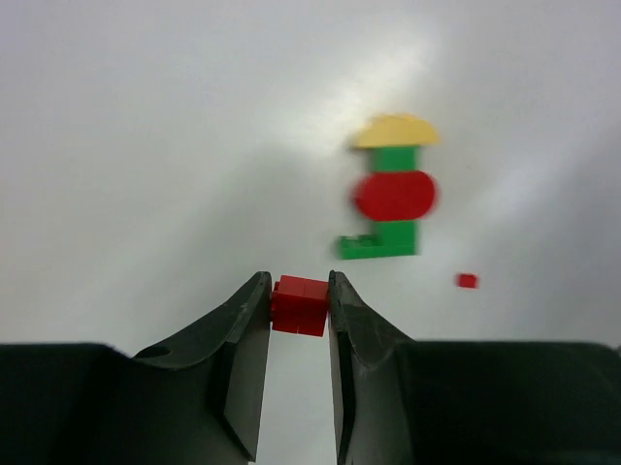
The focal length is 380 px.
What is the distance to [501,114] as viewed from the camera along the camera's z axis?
0.305 m

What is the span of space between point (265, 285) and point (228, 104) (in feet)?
0.675

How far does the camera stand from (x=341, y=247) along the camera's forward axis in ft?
0.998

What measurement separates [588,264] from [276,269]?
280mm

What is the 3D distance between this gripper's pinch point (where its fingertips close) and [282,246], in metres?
0.168

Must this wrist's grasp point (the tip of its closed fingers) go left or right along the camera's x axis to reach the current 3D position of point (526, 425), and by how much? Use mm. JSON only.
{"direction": "right", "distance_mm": 22}

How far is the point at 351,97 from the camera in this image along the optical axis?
295mm

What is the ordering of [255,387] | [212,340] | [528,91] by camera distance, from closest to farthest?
1. [212,340]
2. [255,387]
3. [528,91]

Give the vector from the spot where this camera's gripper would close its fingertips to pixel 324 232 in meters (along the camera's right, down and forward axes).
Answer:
(0.015, -0.020, 0.166)

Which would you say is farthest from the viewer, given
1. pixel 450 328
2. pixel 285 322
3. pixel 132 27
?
pixel 450 328

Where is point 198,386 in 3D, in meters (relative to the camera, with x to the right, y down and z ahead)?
(-0.018, 0.023, 0.059)

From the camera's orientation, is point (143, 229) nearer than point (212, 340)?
No

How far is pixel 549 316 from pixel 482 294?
7.1cm

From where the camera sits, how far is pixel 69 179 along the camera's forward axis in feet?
0.965

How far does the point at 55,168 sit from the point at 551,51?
0.401m

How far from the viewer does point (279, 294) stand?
0.133 m

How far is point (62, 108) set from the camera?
0.929 feet

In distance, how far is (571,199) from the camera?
323 millimetres

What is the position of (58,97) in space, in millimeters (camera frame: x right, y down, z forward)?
(-191, -106, 282)

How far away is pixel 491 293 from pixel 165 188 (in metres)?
0.292

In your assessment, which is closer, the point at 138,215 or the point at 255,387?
the point at 255,387

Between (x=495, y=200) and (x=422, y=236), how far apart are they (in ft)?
0.226

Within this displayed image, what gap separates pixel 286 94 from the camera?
0.955 feet

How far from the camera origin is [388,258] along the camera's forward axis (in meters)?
0.323

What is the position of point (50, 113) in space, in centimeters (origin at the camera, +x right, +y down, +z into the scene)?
(-19.8, -9.4, 28.3)

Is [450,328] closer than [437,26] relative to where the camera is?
No

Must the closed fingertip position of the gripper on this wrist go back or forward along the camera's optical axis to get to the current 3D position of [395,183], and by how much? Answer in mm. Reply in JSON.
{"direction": "forward", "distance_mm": 128}
